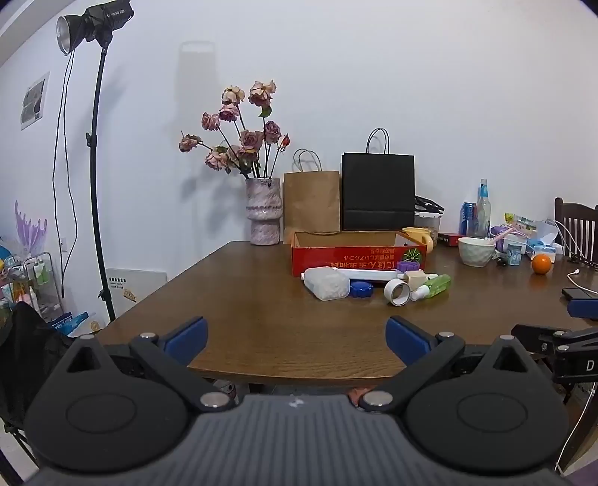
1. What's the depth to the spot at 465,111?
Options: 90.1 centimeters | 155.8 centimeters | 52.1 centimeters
90.1 centimeters
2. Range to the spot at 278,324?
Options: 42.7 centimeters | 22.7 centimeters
42.7 centimeters
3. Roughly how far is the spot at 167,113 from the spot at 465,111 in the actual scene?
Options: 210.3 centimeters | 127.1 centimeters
127.1 centimeters
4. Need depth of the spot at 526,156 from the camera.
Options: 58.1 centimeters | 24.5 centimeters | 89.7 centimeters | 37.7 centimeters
89.7 centimeters
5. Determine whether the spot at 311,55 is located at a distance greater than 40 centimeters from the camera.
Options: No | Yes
Yes
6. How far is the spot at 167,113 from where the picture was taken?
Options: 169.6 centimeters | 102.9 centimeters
102.9 centimeters
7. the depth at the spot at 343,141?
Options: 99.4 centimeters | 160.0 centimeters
99.4 centimeters
